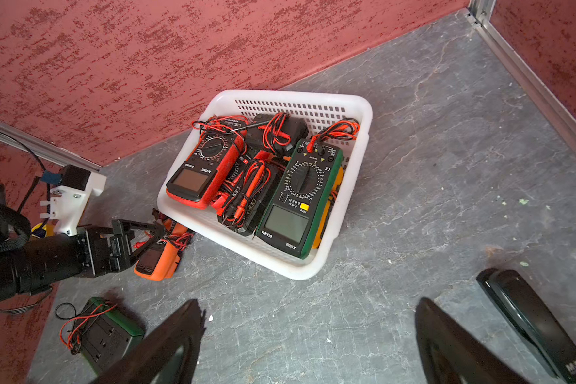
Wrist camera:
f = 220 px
[request] With columns numbered from the right edge, is the column shift that would bring the black stapler to the centre negative or positive?
A) positive
B) negative
[reply] A
[request] Which way should I push the green multimeter seen at 290,224 to get it closer to the black stapler: left or right, from the camera's view?
A) right
B) left
[reply] A
[request] Suppose someone pokes the red multimeter seen at 194,185 so it slides right in the picture; does it go away from the centre or toward the centre of the frame?
A) toward the centre
B) away from the centre
[reply] A
[request] Which of the red multimeter seen at 194,185 or the black stapler would a ball rolled straight from the camera at constant speed hit first, if aimed at each in turn?
A) the black stapler
B) the red multimeter
[reply] A
[request] If a sensor reports each object's distance from the lens in meters, which reading would be lower, the red multimeter seen at 194,185 or the black stapler?
A) the red multimeter
B) the black stapler
[reply] B
[request] Of the red multimeter seen at 194,185 and the green multimeter seen at 290,224, how many sit further right in the photo than the green multimeter seen at 290,224: none or one?
A) none
B) one
[reply] A
